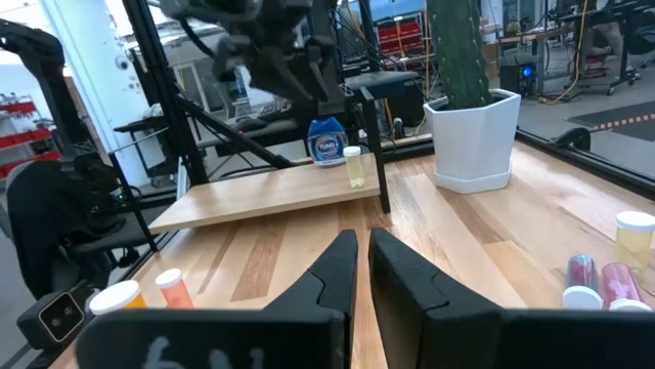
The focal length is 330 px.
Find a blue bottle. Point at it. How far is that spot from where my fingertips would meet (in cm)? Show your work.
Where the fingertips would meet: at (361, 243), depth ≈ 10.9 cm
Blue bottle: at (325, 137), depth ≈ 69.4 cm
Forward = object depth - fingertip depth = 69.4 - 10.9 = 58.5 cm
Right of the fingertips ≈ -1.9 cm
Down from the fingertips ≈ -12.1 cm
Straight-line distance = √(forward² + right² + down²) = √(58.5² + (-1.9)² + (-12.1)²) = 59.8 cm
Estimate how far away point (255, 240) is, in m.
0.575
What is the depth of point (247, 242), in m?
0.574
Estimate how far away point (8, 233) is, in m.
1.345
